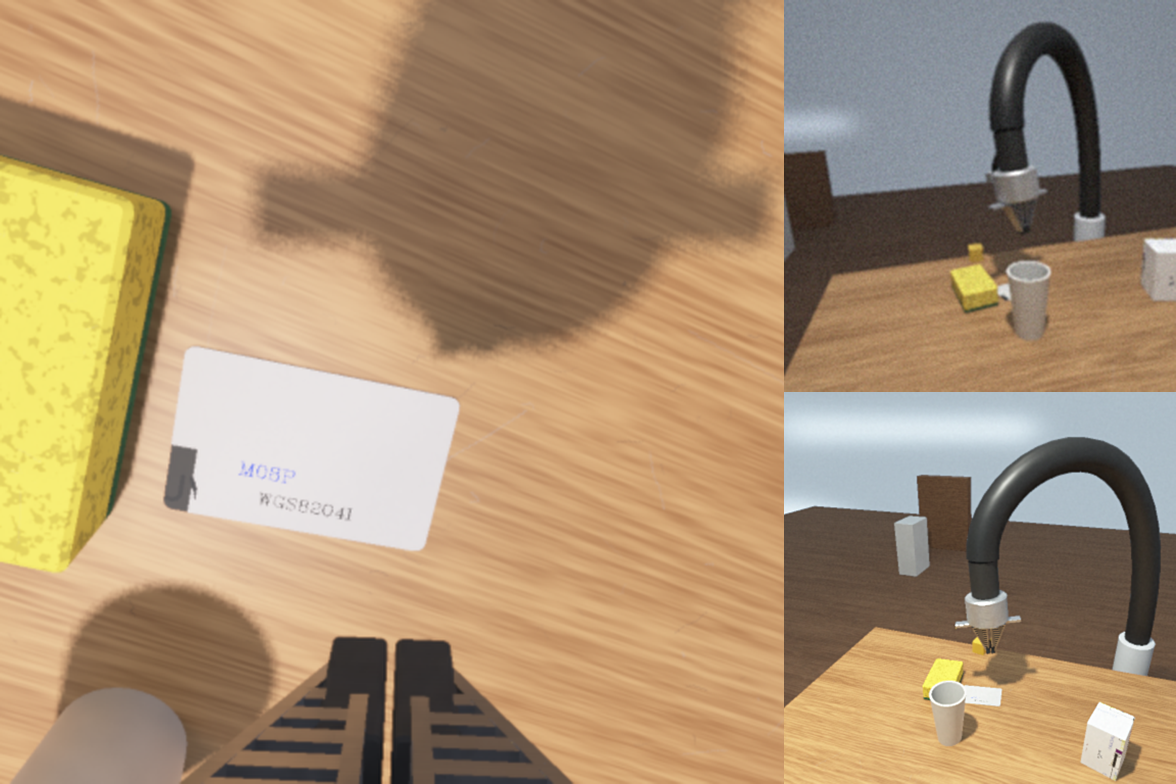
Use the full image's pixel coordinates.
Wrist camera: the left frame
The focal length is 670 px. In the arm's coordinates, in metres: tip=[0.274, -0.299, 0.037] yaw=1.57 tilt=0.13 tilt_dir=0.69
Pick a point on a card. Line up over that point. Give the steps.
Card: pixel (308, 450)
Spot straight below the gripper: (369, 449)
Error right in the picture ~ -0.019 m
Error up in the picture ~ -0.001 m
Picture right, in the arm's axes = (cos(yaw), sin(yaw)) = (cos(1.57), sin(1.57)) = (0.001, 1.000)
Picture up, in the arm's axes = (-sin(yaw), cos(yaw)) = (-1.000, 0.001)
Move = error right * picture right + error up * picture up = -0.019 * (0.001, 1.000) + (-0.001) * (-1.000, 0.001) = (0.001, -0.019) m
Goal = tip + move = (0.274, -0.299) + (0.001, -0.019) = (0.275, -0.318) m
Length of the move = sqrt(0.001**2 + (-0.019)**2) = 0.019 m
Already lined up (within 0.02 m)? 0.019 < 0.02, so yes
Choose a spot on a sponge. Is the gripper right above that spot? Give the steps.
Sponge: pixel (3, 347)
Spot straight below the gripper: (369, 449)
Error right in the picture ~ -0.090 m
Error up in the picture ~ 0.037 m
Picture right, in the arm's axes = (cos(yaw), sin(yaw)) = (cos(1.57), sin(1.57)) = (0.001, 1.000)
Picture up, in the arm's axes = (-sin(yaw), cos(yaw)) = (-1.000, 0.001)
Move = error right * picture right + error up * picture up = -0.090 * (0.001, 1.000) + 0.037 * (-1.000, 0.001) = (-0.037, -0.090) m
Goal = tip + move = (0.274, -0.299) + (-0.037, -0.090) = (0.237, -0.389) m
Length of the move = sqrt((-0.037)**2 + (-0.090)**2) = 0.097 m
Lined up (within 0.02 m)? 0.097 >= 0.02, so no
